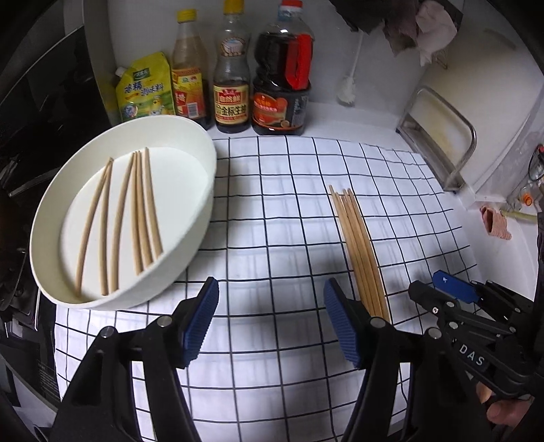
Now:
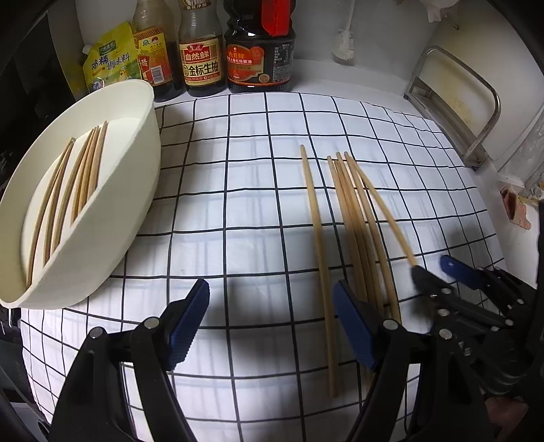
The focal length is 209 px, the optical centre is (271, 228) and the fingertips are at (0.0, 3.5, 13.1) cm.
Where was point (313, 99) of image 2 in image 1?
[323, 143]
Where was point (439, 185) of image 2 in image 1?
[420, 210]
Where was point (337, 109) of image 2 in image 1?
[342, 152]
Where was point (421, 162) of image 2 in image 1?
[406, 192]
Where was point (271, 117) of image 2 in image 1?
[291, 158]
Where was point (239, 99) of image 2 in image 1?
[265, 141]
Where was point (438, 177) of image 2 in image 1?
[419, 203]
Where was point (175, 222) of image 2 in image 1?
[228, 240]
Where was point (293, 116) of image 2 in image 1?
[308, 158]
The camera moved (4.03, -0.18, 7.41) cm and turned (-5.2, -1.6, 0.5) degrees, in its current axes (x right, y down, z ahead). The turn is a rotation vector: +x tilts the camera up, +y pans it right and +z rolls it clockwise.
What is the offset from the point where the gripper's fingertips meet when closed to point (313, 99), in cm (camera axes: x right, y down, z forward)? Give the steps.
Same point in image 1: (323, 143)
Lens distortion: too large to triangulate
Depth: about 23.6 cm
Right of the camera: about 5.6 cm
Down from the camera: about -17.1 cm
From the fingertips = (right, down, depth) - fingertips = (5.6, -17.1, 23.6) - (0.0, 3.5, 13.1) = (5.6, -20.6, 10.5) cm
Between the fingers? no
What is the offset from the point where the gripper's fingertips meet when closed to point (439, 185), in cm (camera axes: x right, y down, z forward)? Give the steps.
Same point in image 1: (420, 210)
Lens distortion: too large to triangulate
Depth: about 20.7 cm
Right of the camera: about 22.5 cm
Down from the camera: about -5.7 cm
From the fingertips = (right, down, depth) - fingertips = (22.5, -5.7, 20.7) - (0.0, 3.5, 13.1) = (22.5, -9.2, 7.6) cm
Between the fingers? no
